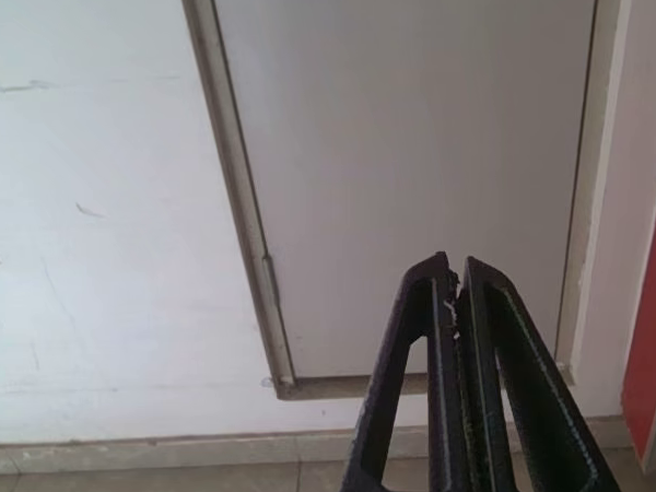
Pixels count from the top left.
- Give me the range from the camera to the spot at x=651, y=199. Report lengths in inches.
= 42.4
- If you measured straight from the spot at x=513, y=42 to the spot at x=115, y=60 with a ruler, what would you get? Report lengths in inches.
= 21.6
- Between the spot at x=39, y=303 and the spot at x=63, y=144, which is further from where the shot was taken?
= spot at x=39, y=303
